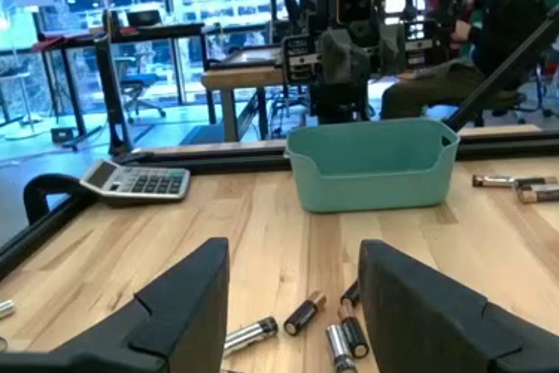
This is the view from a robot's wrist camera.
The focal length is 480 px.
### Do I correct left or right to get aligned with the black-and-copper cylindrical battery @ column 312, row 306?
For the black-and-copper cylindrical battery @ column 312, row 306, it's right.

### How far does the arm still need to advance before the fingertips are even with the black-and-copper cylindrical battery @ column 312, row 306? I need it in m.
Still 0.243 meters.

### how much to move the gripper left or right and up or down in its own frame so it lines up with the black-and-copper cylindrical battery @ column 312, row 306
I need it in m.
Shift 0.036 meters to the right and 0.179 meters down.

